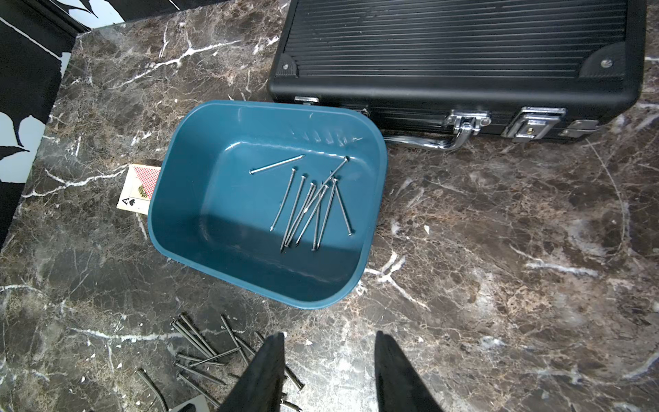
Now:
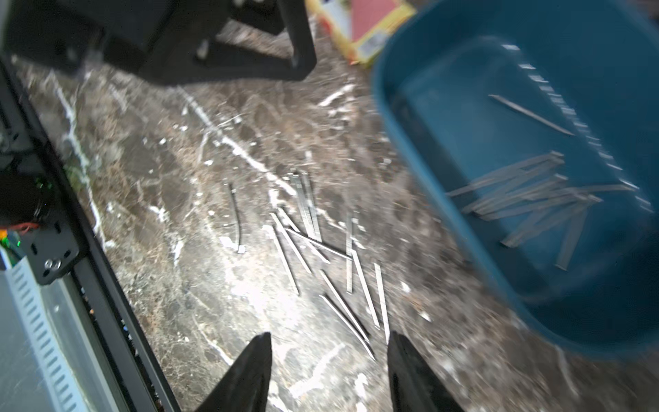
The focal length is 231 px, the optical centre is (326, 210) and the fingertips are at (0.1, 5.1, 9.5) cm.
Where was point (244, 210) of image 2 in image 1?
[158, 378]
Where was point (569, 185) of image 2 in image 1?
[319, 183]
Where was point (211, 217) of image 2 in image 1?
[139, 406]
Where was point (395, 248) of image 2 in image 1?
[261, 312]
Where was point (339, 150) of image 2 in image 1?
[193, 279]
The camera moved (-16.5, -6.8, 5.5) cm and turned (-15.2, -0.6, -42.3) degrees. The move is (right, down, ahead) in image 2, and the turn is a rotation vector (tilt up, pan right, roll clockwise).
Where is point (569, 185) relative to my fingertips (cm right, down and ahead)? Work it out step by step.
Match in image 1: (319, 183)
Lens distortion: small
Corrected for the turn = (319, 183) rotated by (15.2, 0.6, 42.3) degrees = (365, 127)
Parallax in x = 365 - 569 = -204 px
Pixels from centre = 365 - 326 = 39 px
Depth = (focal length × move right - pixels from centre × move ahead) / parallax = (231 × (-16.5) - 39 × 5.5) / (-204) = (-3811.5 - 214.5) / (-204) = -4026 / (-204) = 19.7 cm
Right of the camera ≈ 20.8 cm
Down from the camera ≈ -2.0 cm
From the fingertips = (right, down, depth) - fingertips = (20.8, -2.0, 19.7) - (0.1, 5.1, 9.5) = (20.7, -7.1, 10.2) cm
Between the fingers? no
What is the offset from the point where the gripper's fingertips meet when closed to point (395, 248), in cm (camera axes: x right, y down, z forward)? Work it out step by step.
Match in image 1: (261, 312)
Lens distortion: small
Corrected for the turn = (261, 312) rotated by (15.2, 0.6, 42.3) degrees = (238, 186)
Parallax in x = 238 - 395 = -157 px
Pixels from centre = 238 - 326 = -88 px
Depth = (focal length × move right - pixels from centre × move ahead) / parallax = (231 × (-16.5) - (-88) × 5.5) / (-157) = (-3811.5 - (-484)) / (-157) = -3327.5 / (-157) = 21.2 cm
Right of the camera ≈ 6.4 cm
Down from the camera ≈ 3.2 cm
From the fingertips = (right, down, depth) - fingertips = (6.4, 3.2, 21.2) - (0.1, 5.1, 9.5) = (6.3, -1.9, 11.7) cm
Between the fingers? no
